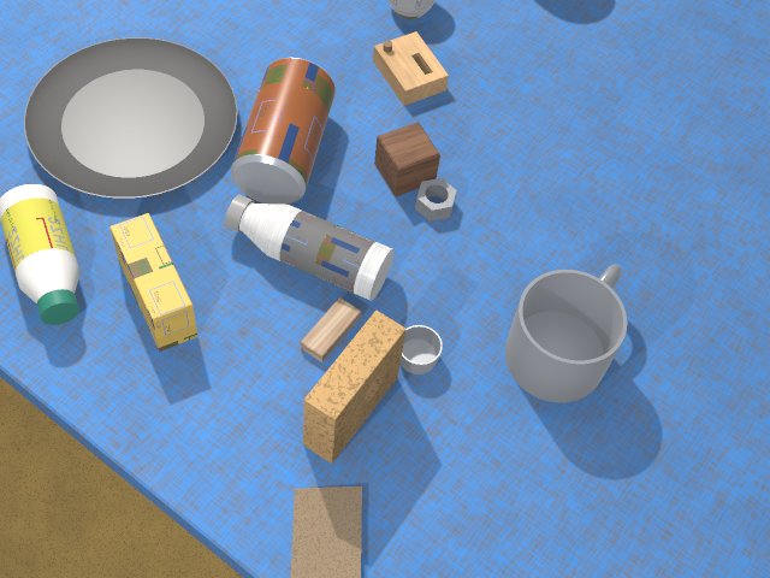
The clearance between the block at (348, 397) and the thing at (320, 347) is 2.9 cm.
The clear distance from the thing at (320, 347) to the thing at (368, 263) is 0.7 cm.
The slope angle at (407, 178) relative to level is 90°.
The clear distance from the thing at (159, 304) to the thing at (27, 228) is 3.2 cm.
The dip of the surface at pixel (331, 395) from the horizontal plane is 0°.
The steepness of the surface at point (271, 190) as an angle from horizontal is 90°.
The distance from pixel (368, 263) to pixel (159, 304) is 16.9 cm.
